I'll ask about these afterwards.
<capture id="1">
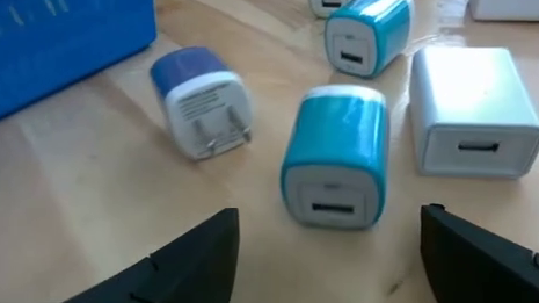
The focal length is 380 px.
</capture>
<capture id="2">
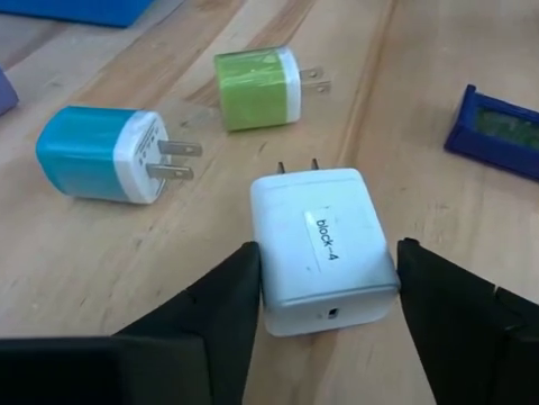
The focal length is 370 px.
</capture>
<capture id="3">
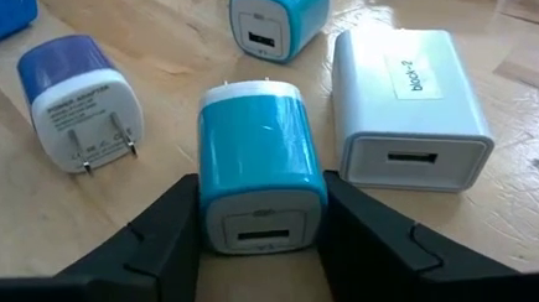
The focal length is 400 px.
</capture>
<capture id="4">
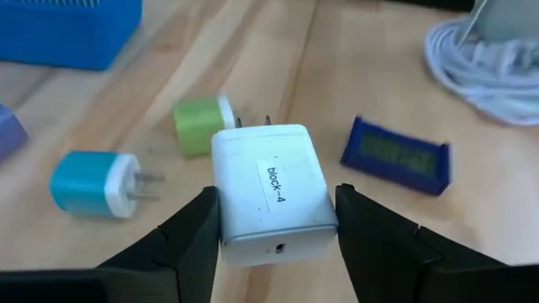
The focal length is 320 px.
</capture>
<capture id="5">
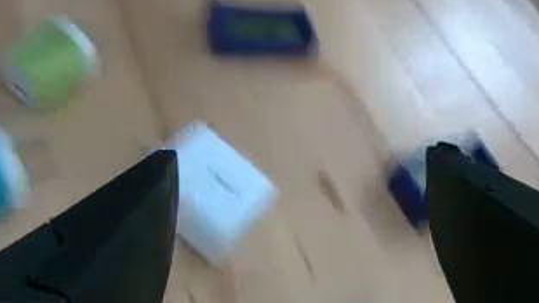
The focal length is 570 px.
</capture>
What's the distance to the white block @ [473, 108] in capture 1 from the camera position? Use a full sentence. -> The white block @ [473, 108] in capture 1 is at a depth of 11 centimeters.
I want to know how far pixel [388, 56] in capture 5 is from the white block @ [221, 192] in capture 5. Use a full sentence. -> Going straight from pixel [388, 56] in capture 5 to the white block @ [221, 192] in capture 5 covers 18 centimeters.
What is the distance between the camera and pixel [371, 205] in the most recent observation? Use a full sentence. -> Seen from the camera, pixel [371, 205] in the most recent observation lies at a depth of 29 centimeters.
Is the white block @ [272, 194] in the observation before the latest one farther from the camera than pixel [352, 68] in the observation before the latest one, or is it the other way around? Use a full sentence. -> Of the white block @ [272, 194] in the observation before the latest one and pixel [352, 68] in the observation before the latest one, the more distant from the viewpoint is pixel [352, 68] in the observation before the latest one.
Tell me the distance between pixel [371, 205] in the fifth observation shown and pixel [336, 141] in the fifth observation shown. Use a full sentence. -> The straight-line distance between pixel [371, 205] in the fifth observation shown and pixel [336, 141] in the fifth observation shown is 4 centimeters.
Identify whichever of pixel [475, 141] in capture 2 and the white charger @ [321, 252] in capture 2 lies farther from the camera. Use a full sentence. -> Of the pair pixel [475, 141] in capture 2 and the white charger @ [321, 252] in capture 2, the one farther out is pixel [475, 141] in capture 2.
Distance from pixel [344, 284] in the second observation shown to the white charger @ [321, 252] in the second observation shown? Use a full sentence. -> The straight-line distance between the white charger @ [321, 252] in the second observation shown and pixel [344, 284] in the second observation shown is 1 centimeter.
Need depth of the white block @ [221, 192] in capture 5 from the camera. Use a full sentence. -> In camera coordinates, the white block @ [221, 192] in capture 5 has a depth of 24 centimeters.
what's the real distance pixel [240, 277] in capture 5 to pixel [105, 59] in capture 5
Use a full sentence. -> Between pixel [240, 277] in capture 5 and pixel [105, 59] in capture 5, the distance is 13 centimeters.
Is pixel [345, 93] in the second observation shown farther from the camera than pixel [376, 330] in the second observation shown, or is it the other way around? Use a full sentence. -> When pixel [345, 93] in the second observation shown and pixel [376, 330] in the second observation shown are compared by camera distance, the farther is pixel [345, 93] in the second observation shown.
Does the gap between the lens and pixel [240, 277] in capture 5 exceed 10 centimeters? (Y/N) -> Y
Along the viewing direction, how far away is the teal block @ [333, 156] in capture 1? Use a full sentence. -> The camera is separated from the teal block @ [333, 156] in capture 1 by 10 centimeters.
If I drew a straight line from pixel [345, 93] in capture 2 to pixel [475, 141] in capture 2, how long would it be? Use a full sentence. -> The real-world distance between pixel [345, 93] in capture 2 and pixel [475, 141] in capture 2 is approximately 7 centimeters.
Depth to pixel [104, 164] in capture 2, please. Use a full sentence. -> The camera sees pixel [104, 164] in capture 2 at a depth of 13 centimeters.
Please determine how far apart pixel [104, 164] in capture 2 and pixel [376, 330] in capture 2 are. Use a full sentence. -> Taking depth into account, pixel [104, 164] in capture 2 and pixel [376, 330] in capture 2 are 11 centimeters apart.
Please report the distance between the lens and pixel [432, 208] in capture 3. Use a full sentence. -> The z-distance from the camera to pixel [432, 208] in capture 3 is 11 centimeters.
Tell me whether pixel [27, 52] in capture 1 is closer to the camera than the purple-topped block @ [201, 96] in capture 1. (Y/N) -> N
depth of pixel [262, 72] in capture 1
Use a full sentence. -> In camera coordinates, pixel [262, 72] in capture 1 has a depth of 19 centimeters.
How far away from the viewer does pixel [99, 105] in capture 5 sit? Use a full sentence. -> Along the camera's viewing axis, pixel [99, 105] in capture 5 is 28 centimeters out.
